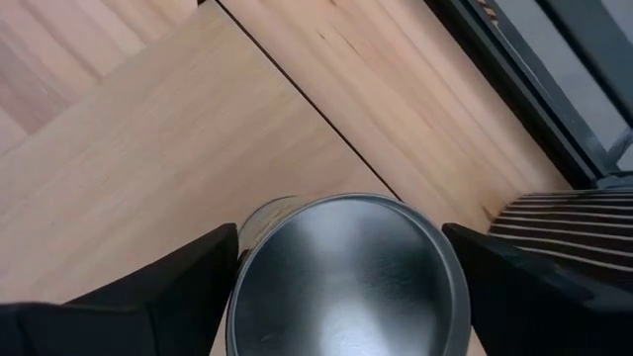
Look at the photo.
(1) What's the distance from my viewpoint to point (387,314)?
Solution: 3.6 in.
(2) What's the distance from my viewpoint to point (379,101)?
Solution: 9.7 in.
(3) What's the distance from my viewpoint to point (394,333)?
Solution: 3.6 in.
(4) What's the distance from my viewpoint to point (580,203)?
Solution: 8.7 in.
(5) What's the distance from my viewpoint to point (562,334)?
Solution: 2.4 in.
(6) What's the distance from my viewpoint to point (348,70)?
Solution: 9.5 in.
